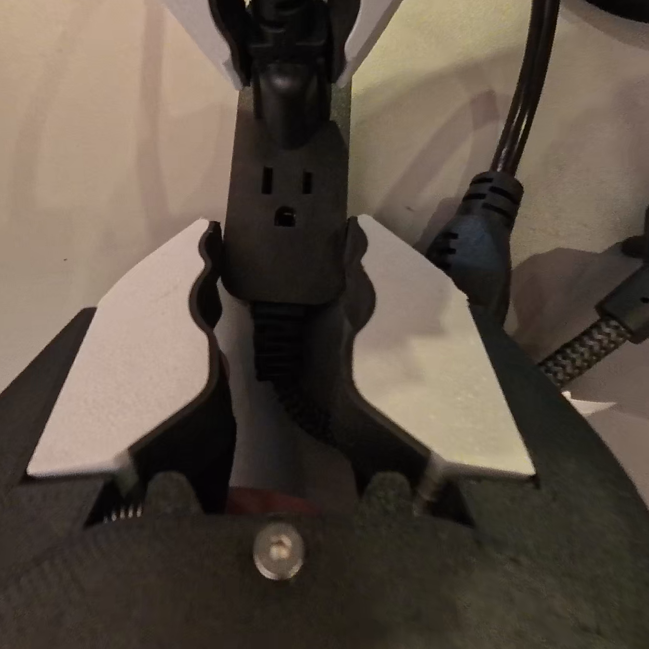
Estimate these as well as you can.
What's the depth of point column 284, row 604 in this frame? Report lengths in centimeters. 5.0 centimeters
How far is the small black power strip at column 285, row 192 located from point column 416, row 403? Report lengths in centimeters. 8.1 centimeters
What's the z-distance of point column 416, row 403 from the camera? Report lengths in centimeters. 7.5 centimeters
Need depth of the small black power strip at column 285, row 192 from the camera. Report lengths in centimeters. 12.8 centimeters
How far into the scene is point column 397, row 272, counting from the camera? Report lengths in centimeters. 10.2 centimeters
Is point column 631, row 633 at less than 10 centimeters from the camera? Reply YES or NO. YES
